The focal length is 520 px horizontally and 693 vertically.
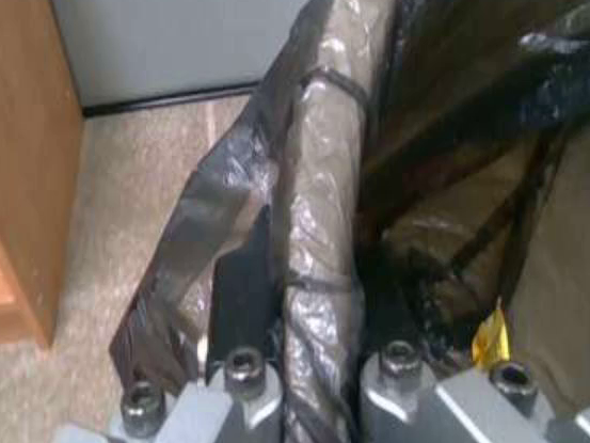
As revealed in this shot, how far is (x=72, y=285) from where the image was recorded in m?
0.612

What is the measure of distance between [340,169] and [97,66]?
27.27 inches

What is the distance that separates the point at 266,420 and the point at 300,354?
0.012 m

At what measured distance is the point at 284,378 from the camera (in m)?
0.105

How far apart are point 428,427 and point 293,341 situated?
28 millimetres

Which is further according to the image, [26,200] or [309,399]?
[26,200]

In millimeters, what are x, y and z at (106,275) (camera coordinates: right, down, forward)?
(-227, 49, 617)

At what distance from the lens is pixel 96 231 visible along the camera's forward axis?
2.143ft

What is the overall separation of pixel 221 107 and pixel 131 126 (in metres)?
0.133

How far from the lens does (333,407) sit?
10.2cm

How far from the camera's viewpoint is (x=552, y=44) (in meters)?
0.181

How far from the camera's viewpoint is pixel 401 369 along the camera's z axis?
0.102m

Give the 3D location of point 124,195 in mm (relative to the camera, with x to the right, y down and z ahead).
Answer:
(-228, -26, 685)

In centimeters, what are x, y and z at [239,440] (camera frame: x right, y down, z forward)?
(-1.0, 2.9, 9.2)

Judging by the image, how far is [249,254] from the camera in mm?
131

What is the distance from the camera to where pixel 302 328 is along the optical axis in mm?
106

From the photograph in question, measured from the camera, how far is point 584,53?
18.3 cm

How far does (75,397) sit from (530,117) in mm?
493

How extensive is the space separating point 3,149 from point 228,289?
18.64 inches
